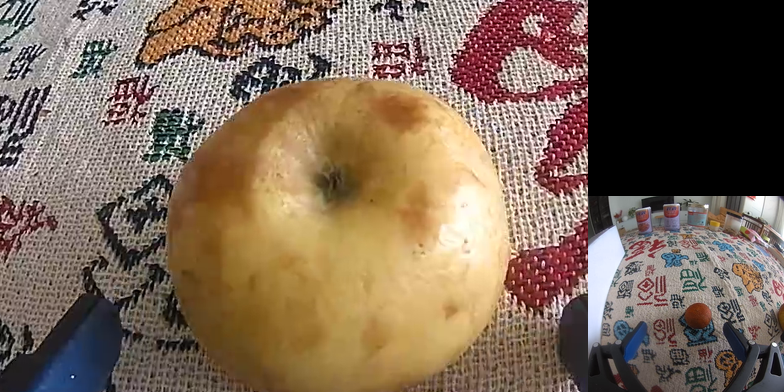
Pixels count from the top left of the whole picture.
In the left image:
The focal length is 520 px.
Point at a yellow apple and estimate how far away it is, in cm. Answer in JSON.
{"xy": [337, 239], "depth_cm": 8.2}
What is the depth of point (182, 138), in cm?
16.0
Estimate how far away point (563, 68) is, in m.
0.158
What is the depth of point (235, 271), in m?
0.080
